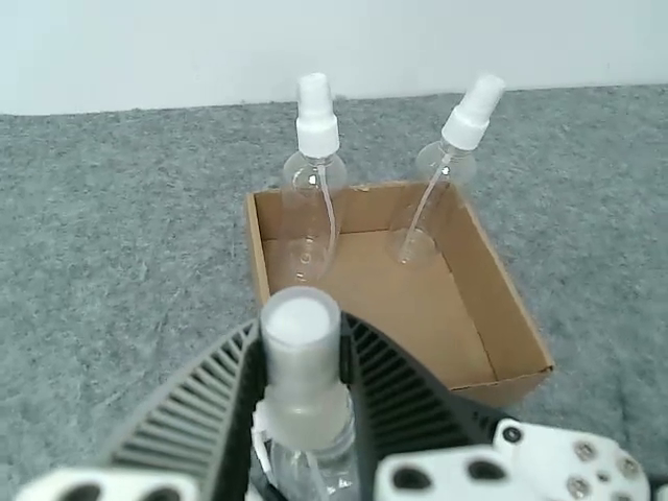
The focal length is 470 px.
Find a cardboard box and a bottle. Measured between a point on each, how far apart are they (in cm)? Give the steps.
Cardboard box: pixel (455, 312), depth ≈ 33.9 cm
Bottle: pixel (444, 162), depth ≈ 30.0 cm
Offset across the image ≈ 10.2 cm
Depth offset = 33.9 − 30.0 = 3.9 cm
Total distance = √(offset across the image² + depth offset²) = √(10.2² + 3.9²) = 10.9 cm
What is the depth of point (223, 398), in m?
0.094
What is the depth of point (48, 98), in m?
0.407
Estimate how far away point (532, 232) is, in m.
0.403
